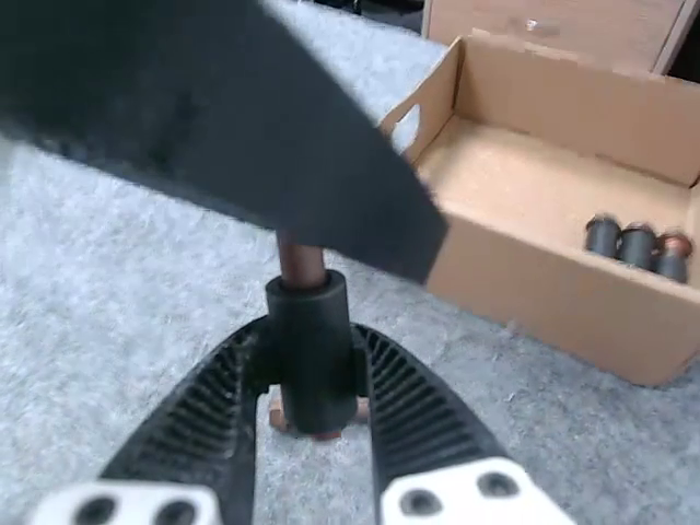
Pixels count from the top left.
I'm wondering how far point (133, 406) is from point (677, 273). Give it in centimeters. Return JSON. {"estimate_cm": 29.3}
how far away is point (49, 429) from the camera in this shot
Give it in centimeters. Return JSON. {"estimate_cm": 23.7}
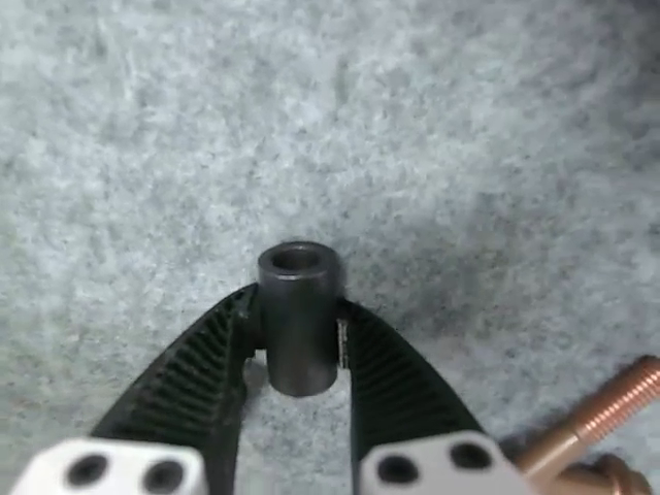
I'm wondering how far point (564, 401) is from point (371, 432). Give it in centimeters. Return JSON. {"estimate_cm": 7.3}
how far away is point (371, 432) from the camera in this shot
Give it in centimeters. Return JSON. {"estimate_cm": 8.5}
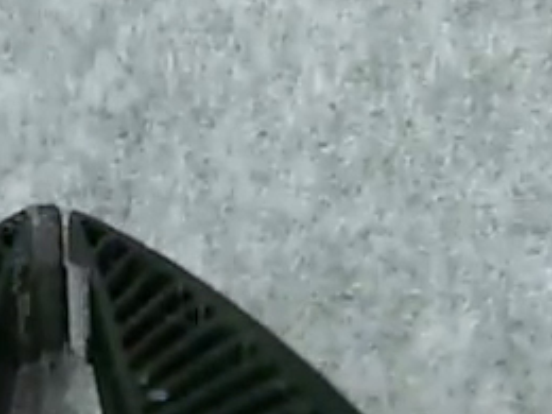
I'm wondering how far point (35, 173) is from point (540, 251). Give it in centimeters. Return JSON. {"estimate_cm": 7.3}
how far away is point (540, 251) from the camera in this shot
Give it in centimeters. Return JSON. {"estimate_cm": 14.9}
